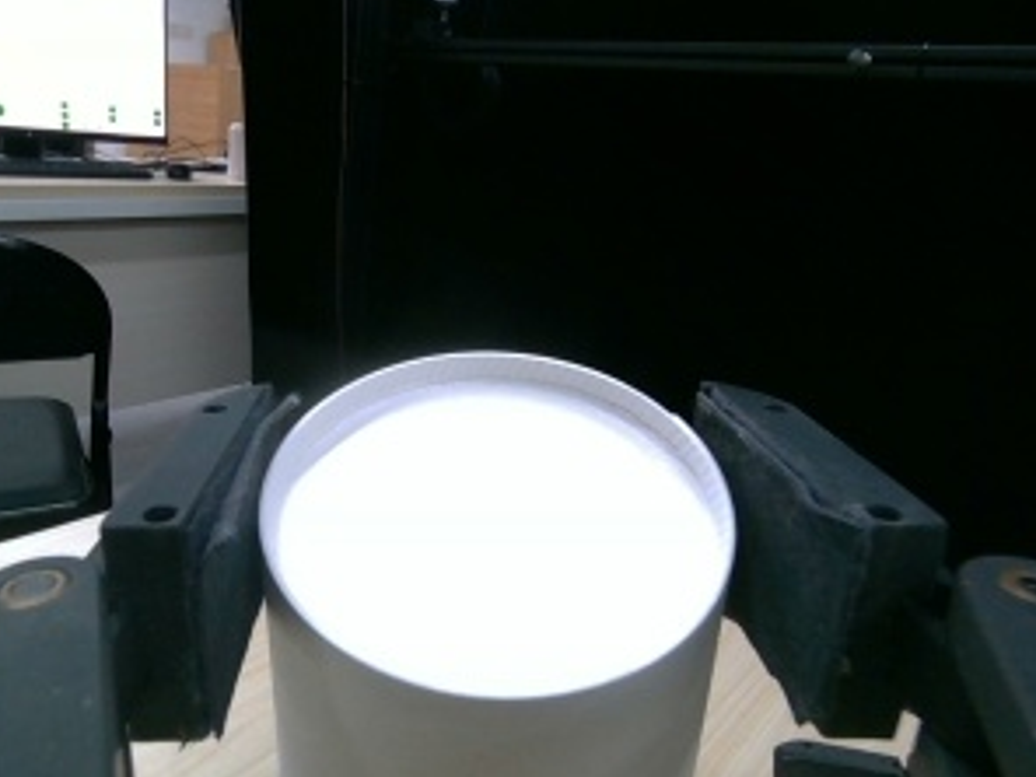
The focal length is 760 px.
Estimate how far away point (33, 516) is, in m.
0.985
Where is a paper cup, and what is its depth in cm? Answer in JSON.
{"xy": [498, 505], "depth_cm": 8.9}
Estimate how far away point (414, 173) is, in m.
1.470
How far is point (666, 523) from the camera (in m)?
0.085
